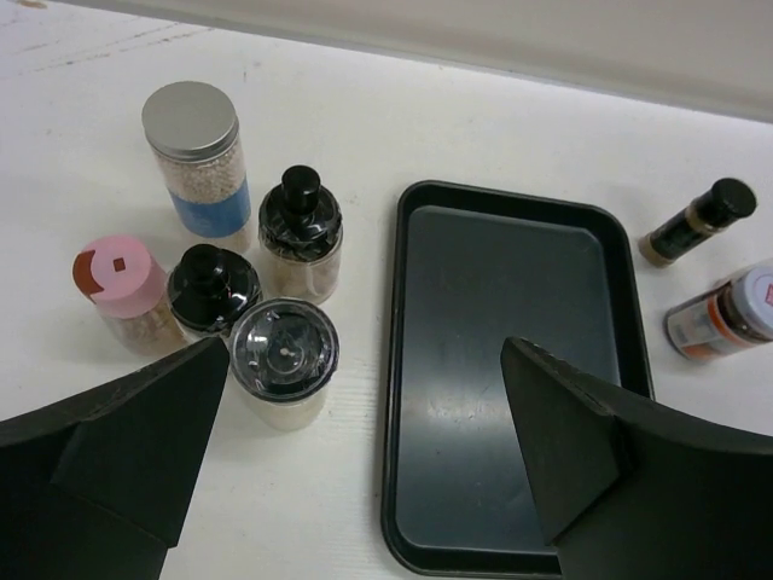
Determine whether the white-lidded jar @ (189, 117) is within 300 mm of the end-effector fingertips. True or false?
true
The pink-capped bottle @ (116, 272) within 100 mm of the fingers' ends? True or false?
false
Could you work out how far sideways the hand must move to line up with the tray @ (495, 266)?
122 mm to the right
